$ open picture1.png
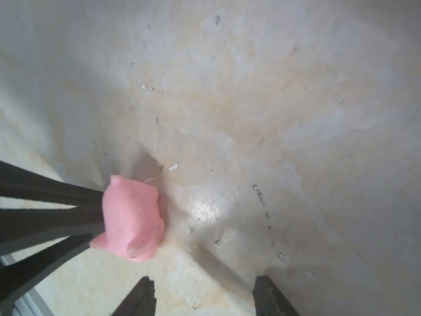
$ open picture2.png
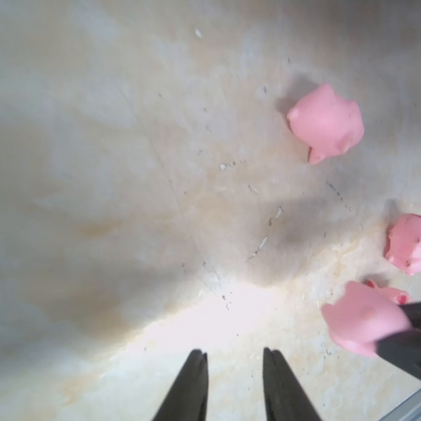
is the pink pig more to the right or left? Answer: right
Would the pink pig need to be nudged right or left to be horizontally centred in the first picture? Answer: right
